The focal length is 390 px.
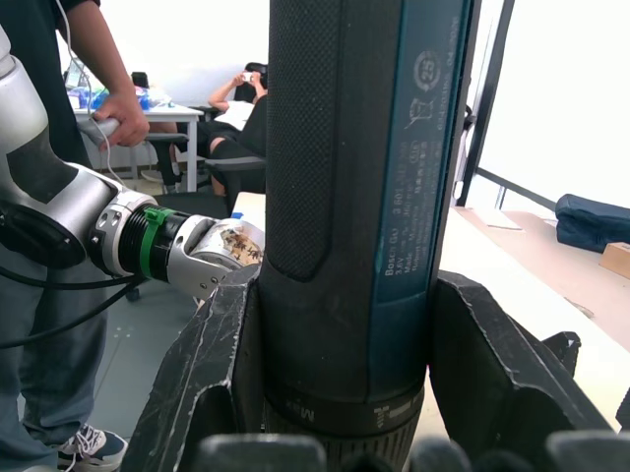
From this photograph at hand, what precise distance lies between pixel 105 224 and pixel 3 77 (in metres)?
0.11

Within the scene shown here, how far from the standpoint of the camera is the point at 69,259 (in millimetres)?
265

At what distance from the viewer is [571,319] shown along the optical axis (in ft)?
1.32

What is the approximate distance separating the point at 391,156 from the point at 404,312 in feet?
0.10

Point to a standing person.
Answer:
[45, 71]

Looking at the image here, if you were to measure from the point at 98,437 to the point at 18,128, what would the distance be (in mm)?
897

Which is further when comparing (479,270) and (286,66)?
(479,270)

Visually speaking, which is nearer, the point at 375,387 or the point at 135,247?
the point at 375,387

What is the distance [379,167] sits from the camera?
0.06m

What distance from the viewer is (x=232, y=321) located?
66mm

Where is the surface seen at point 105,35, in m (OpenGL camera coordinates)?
(-0.401, 0.379, -0.717)

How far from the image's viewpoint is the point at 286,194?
0.07m

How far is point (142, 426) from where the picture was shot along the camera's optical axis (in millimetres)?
54

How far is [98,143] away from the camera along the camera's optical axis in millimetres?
674

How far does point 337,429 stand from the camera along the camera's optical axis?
77 mm

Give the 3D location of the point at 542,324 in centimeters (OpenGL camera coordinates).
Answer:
(22.6, -8.8, -38.8)

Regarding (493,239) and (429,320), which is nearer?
(429,320)

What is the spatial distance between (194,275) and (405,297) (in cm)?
22.8
